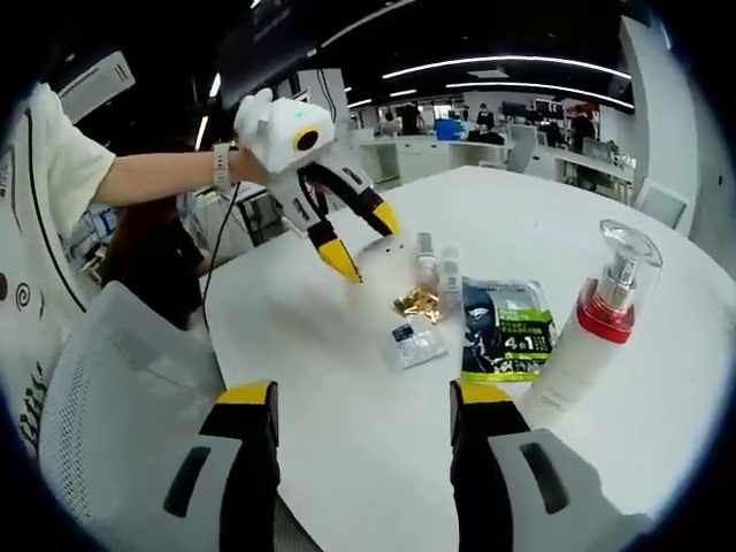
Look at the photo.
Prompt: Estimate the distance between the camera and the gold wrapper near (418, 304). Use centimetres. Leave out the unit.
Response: 29.6

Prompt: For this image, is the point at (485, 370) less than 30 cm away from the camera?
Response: yes

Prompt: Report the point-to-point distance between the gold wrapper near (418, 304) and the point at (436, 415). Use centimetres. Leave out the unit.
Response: 14.5

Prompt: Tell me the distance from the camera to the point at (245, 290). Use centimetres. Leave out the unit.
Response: 40.0

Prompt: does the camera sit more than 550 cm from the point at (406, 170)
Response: no

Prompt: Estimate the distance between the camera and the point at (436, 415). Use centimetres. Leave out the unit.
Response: 17.9

